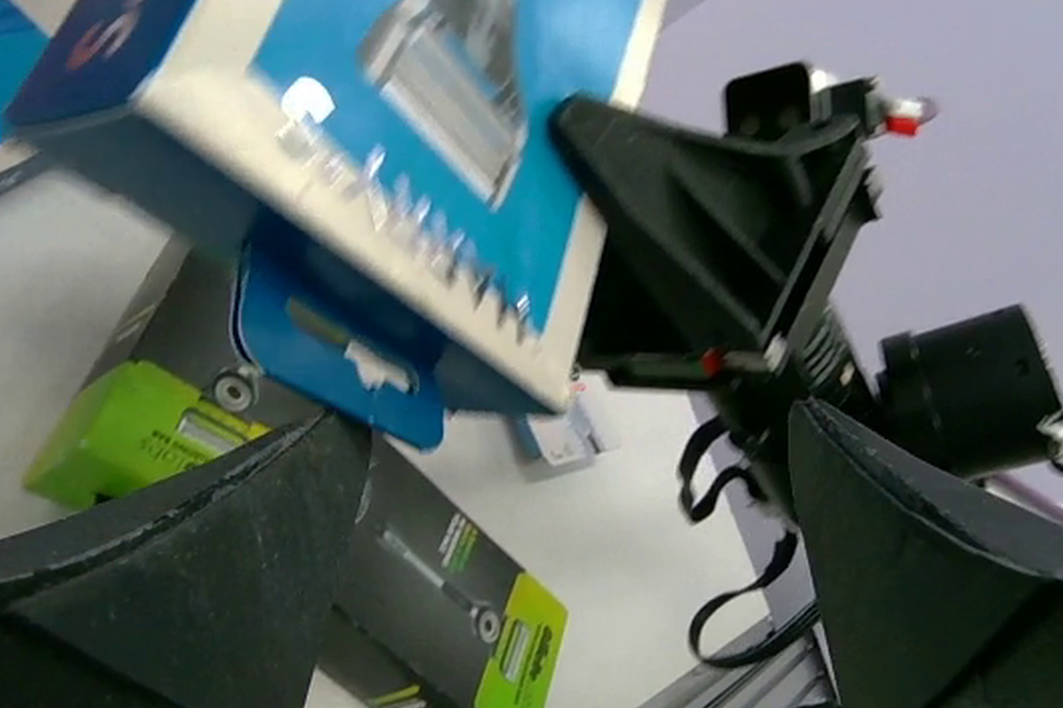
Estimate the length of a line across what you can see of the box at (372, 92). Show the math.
Physical span: about 9.4 cm
Opposite edges: (68, 16), (549, 137)
Span in pixels = sqrt((549 - 68)^2 + (137 - 16)^2) = 496 px
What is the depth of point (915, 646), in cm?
8.8
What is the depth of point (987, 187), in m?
0.794
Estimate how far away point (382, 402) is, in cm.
14.8
